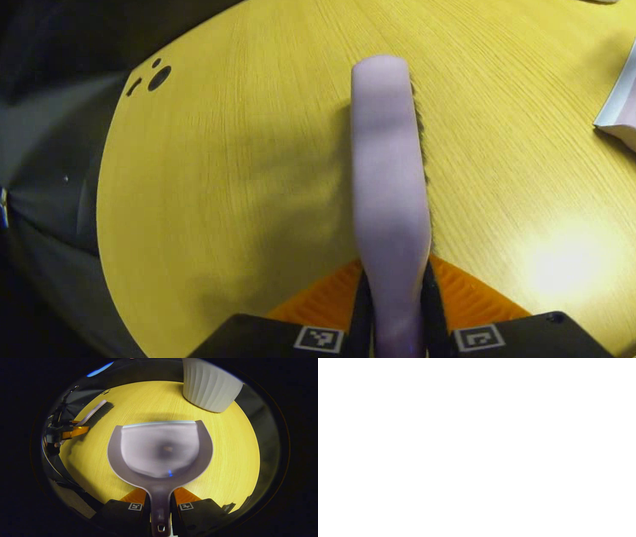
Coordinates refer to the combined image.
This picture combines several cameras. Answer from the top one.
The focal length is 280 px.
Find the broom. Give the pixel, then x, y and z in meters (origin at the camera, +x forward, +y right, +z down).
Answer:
(390, 166), at (0.120, 0.032, -0.006)

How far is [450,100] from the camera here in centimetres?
17.1

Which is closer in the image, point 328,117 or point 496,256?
point 496,256

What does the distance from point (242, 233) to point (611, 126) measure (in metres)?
0.285

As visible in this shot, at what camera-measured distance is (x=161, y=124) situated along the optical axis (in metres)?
0.289

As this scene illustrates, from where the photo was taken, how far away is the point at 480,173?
147mm

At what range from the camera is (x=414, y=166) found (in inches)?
4.69

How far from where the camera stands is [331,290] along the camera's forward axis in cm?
11.8

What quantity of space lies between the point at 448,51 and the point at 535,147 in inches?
4.68

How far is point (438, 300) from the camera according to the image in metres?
0.097

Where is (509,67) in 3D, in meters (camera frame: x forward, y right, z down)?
(0.159, 0.148, -0.099)

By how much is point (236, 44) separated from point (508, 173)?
0.330m

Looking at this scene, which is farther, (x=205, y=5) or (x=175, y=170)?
(x=205, y=5)

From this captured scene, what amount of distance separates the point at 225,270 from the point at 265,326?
0.123 metres

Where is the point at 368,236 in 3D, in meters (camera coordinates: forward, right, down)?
(0.116, 0.021, 0.029)

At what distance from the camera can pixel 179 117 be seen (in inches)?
10.97

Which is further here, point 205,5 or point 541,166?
point 205,5

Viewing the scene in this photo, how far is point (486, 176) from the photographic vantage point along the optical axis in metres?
0.145
